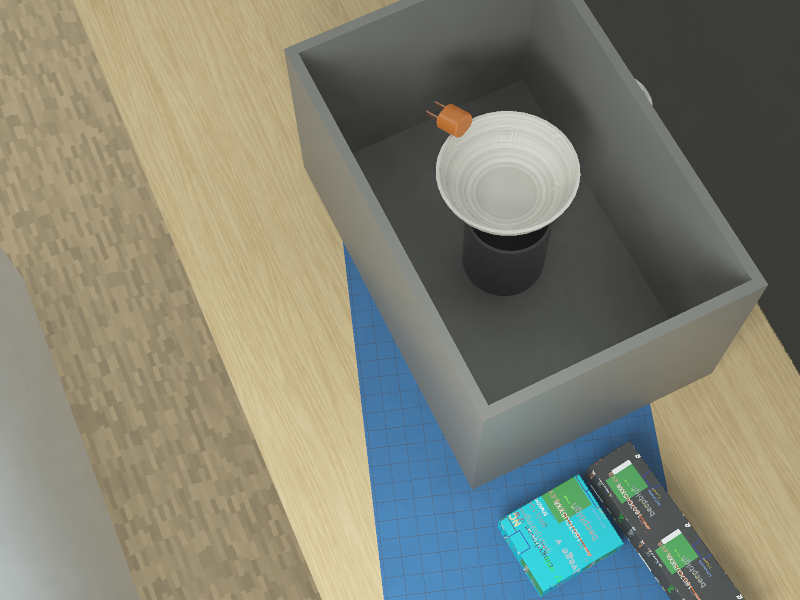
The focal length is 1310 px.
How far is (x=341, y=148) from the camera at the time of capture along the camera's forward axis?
1.12m

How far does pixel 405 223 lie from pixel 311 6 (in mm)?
283

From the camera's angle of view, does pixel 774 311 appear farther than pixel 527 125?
Yes

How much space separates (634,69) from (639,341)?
1.09 metres

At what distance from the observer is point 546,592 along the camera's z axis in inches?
46.46

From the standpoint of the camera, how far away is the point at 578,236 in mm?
1321

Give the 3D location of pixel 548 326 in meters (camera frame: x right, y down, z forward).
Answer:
(0.145, 0.026, 1.285)

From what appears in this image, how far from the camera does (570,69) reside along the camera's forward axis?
49.07 inches

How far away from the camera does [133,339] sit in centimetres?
223.5

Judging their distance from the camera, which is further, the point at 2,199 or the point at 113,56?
the point at 2,199

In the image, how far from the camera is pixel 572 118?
4.262 ft

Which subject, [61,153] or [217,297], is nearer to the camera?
[217,297]

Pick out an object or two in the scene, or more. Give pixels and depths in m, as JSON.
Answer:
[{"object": "bowl", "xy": [508, 173], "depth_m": 1.230}]

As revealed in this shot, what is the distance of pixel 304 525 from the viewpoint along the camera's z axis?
1.22 m

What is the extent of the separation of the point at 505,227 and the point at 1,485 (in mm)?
601

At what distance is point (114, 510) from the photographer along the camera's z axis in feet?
6.97

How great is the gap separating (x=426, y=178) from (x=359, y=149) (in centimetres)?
7.7

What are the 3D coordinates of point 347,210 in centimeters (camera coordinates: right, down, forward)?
(-4.8, -8.2, 121.0)
